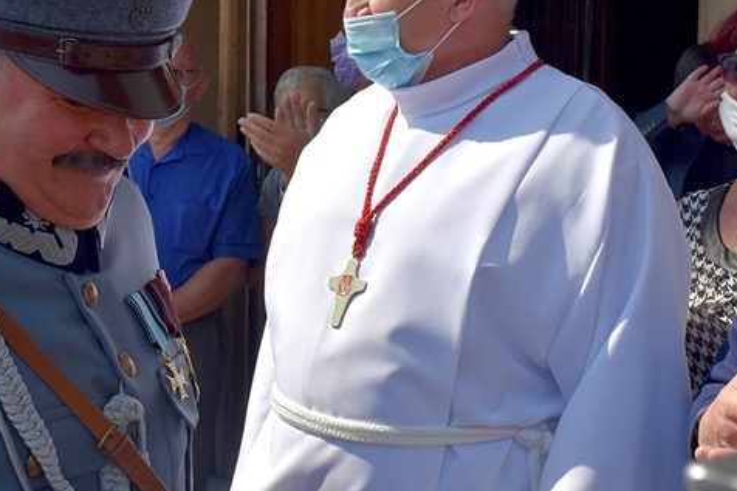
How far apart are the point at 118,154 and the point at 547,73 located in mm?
953

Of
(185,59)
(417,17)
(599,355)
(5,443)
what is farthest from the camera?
(185,59)

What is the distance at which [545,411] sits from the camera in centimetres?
221

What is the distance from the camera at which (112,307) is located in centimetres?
200

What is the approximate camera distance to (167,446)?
6.72 feet

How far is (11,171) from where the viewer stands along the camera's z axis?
182cm

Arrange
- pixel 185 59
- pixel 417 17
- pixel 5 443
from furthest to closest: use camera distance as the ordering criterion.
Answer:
pixel 185 59
pixel 417 17
pixel 5 443

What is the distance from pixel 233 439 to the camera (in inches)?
221

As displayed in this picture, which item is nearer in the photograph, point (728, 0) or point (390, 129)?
point (390, 129)

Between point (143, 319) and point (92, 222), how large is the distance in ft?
0.68

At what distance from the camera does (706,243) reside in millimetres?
3150

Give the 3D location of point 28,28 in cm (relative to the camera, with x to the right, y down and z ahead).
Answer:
(-46, -29, 179)

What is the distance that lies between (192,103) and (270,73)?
1.07ft

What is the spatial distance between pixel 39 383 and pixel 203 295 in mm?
2941

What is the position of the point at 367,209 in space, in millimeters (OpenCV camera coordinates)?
(-2, -65, 2433)

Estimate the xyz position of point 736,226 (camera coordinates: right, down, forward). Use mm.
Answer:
(848, -43, 3136)

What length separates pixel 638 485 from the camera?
211 cm

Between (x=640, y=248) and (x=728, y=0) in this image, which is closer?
(x=640, y=248)

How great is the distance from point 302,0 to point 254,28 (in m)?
0.21

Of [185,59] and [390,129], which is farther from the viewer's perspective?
[185,59]

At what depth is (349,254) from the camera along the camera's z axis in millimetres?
2414

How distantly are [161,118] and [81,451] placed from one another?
1.54 feet

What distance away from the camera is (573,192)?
224 centimetres
